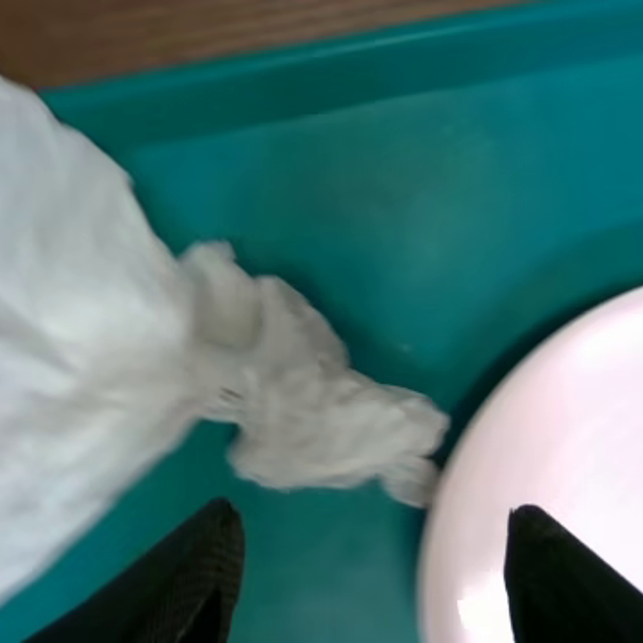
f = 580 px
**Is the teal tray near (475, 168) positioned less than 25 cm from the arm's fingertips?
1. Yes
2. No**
1.

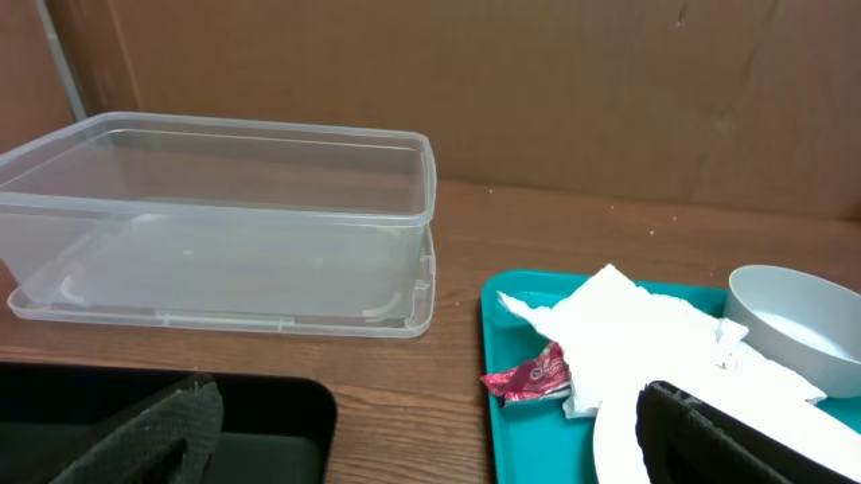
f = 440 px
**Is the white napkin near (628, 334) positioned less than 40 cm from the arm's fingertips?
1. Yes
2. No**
1.

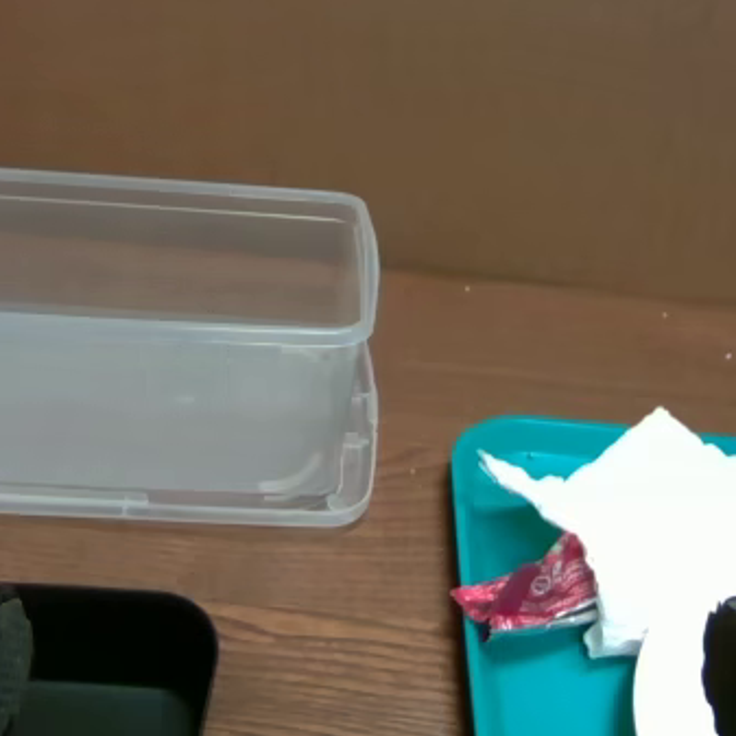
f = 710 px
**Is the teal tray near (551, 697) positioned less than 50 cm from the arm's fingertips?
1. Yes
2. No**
1.

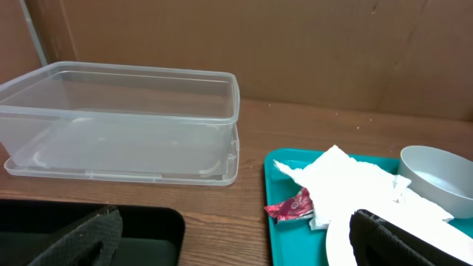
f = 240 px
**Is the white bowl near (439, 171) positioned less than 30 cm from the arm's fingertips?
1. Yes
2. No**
2.

